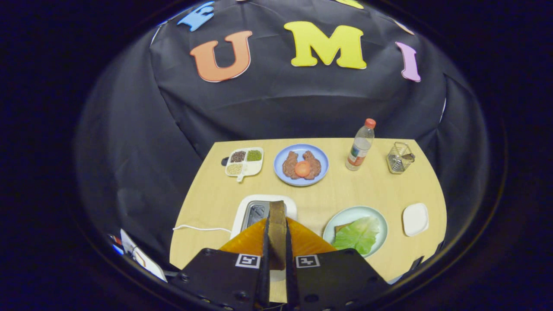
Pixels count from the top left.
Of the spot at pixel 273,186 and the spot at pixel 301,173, the spot at pixel 301,173 is higher.
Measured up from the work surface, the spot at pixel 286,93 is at 0.209 m.
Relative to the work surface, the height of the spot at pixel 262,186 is 0.000 m.
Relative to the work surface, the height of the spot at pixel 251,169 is 0.017 m.
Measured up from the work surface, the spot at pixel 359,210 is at 0.024 m.
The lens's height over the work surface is 0.438 m.
